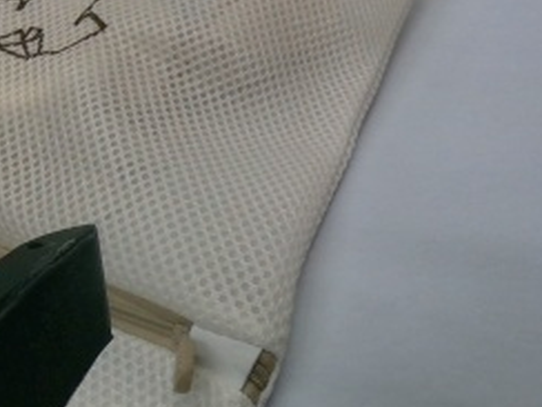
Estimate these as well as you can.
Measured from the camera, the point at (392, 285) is 15.8 centimetres away.
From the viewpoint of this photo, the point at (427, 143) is 20.2 centimetres away.
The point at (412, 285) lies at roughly 15.5 centimetres from the camera.
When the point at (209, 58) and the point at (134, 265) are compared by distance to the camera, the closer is the point at (134, 265).
